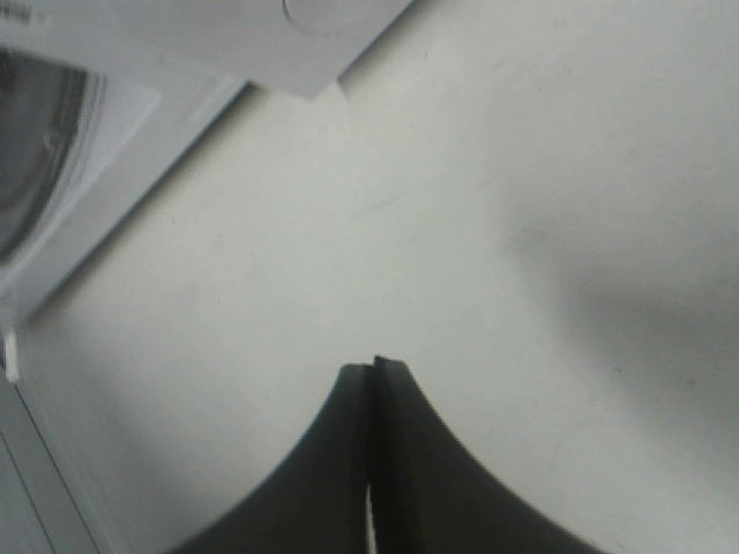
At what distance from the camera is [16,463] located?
0.39 m

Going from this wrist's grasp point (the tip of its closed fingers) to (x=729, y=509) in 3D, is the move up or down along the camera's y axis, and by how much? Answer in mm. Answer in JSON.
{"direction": "down", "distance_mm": 35}

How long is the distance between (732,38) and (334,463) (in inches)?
6.11

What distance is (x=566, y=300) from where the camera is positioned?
0.594ft

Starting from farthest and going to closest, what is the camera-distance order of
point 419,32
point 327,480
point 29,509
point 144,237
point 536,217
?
point 29,509
point 144,237
point 419,32
point 536,217
point 327,480

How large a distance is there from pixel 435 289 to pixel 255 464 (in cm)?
12.6

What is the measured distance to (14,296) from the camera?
0.36 m

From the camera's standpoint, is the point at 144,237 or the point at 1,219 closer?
the point at 1,219

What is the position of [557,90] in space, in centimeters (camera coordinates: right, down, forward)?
(6.0, -5.3, 18.6)

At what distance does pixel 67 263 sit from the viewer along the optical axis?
0.34 m

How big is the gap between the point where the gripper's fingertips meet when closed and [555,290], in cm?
8.8

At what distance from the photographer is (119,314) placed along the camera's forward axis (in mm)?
345

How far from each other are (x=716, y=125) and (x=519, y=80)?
0.201 feet

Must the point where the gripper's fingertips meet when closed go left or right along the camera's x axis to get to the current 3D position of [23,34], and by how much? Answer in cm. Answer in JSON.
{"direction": "left", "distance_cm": 9.6}

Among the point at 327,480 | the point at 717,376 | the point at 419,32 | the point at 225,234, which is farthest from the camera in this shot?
the point at 225,234

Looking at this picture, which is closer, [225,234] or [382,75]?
[382,75]

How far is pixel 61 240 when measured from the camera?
310 mm

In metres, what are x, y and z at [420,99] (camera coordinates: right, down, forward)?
(0.019, -0.059, 0.218)

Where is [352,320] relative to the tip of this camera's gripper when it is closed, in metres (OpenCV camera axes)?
(-0.007, -0.005, 0.114)

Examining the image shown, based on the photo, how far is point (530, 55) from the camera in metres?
0.19

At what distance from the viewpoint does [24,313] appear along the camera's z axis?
0.40 meters

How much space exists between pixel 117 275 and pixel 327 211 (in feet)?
0.56

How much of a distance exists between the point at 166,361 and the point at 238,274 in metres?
0.07

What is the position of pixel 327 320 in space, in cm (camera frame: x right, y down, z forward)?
(-1.8, 2.8, 24.3)

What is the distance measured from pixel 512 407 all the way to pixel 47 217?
24.5 centimetres

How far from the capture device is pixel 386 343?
0.22 m

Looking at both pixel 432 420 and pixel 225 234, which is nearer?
pixel 432 420
